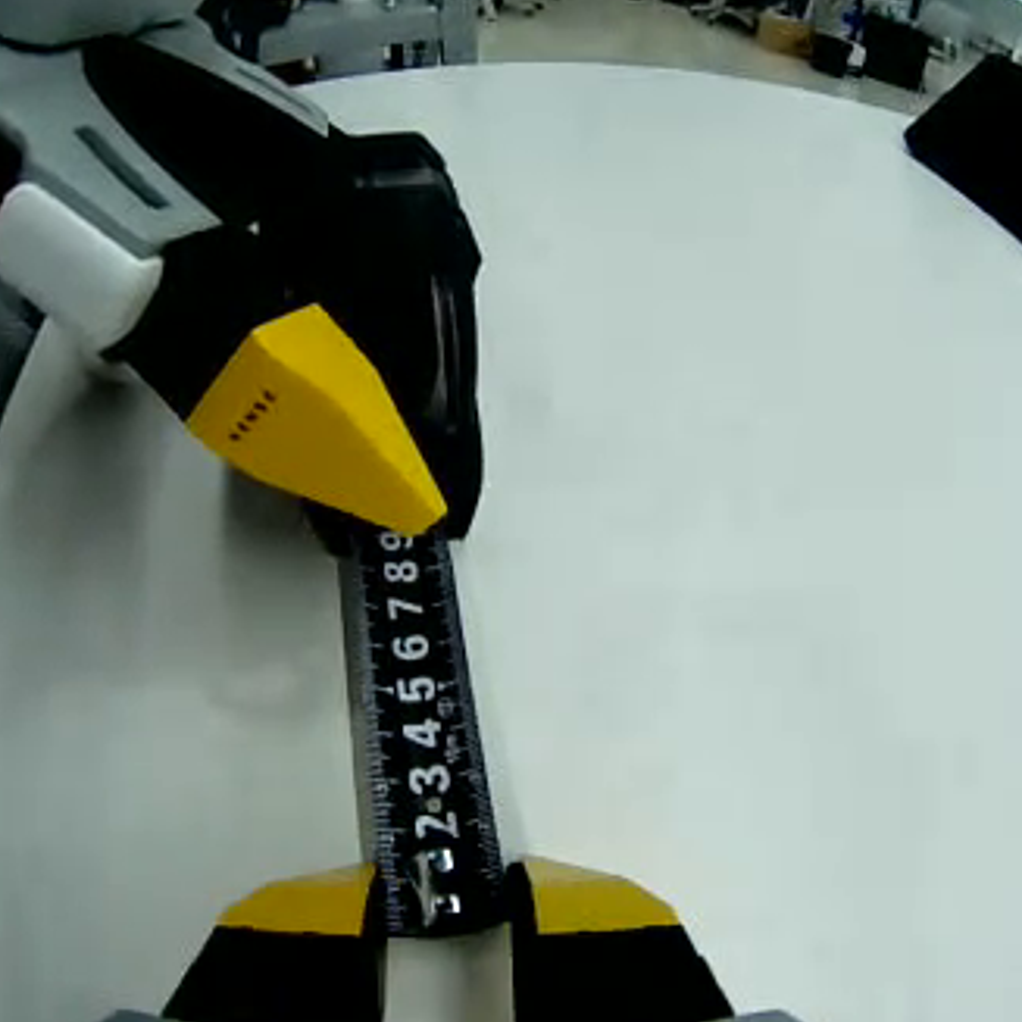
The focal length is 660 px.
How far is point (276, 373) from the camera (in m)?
0.108
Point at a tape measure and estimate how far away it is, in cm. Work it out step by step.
Location: (426, 804)
Edge pixels: (357, 742), (478, 722)
Size in pixels = sqrt((478 - 357)^2 + (742 - 722)^2) = 123 px
Physical size ≈ 2.4 cm
Distance from the camera = focal length * physical size / size in pixels = 660 * 2.4 / 123 = 12.9 cm
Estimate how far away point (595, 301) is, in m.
0.222
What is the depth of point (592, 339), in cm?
21.1
